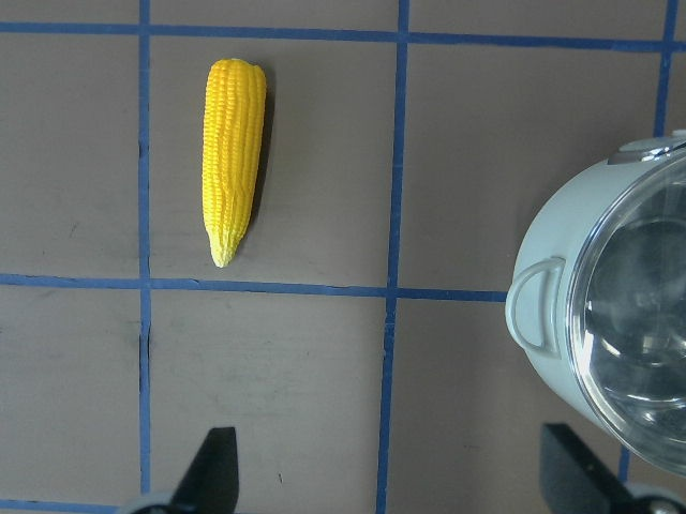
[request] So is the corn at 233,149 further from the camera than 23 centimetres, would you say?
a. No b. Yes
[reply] b
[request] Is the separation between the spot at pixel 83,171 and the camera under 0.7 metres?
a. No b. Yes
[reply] b
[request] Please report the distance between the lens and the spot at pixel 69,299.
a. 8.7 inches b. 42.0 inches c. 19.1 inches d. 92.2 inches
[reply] c
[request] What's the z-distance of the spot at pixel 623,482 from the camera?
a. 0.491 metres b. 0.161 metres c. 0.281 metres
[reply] a
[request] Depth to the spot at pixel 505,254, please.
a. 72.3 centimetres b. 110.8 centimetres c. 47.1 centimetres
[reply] c
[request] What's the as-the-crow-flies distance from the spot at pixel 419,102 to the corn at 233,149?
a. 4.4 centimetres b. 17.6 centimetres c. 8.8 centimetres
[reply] b
